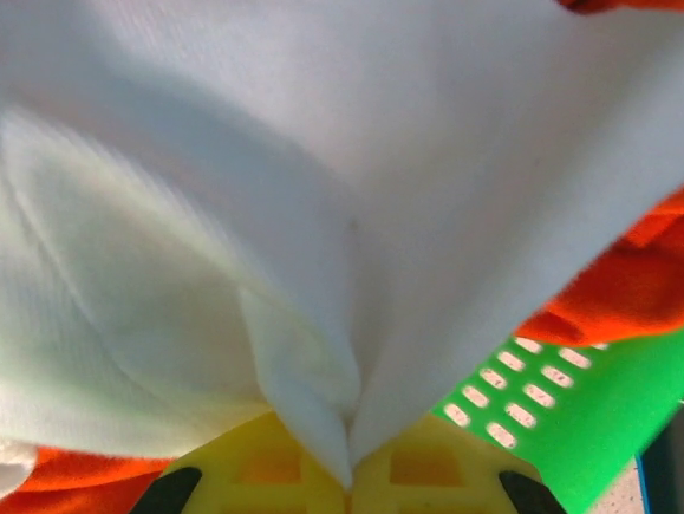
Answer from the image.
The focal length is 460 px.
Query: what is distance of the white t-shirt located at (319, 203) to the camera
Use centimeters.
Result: 9.9
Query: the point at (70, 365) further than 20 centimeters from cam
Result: nope
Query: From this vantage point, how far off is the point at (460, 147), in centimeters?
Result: 10.5
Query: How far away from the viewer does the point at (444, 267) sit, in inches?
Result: 3.8
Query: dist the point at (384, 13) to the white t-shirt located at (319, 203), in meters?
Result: 0.044
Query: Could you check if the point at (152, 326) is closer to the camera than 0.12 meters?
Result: yep
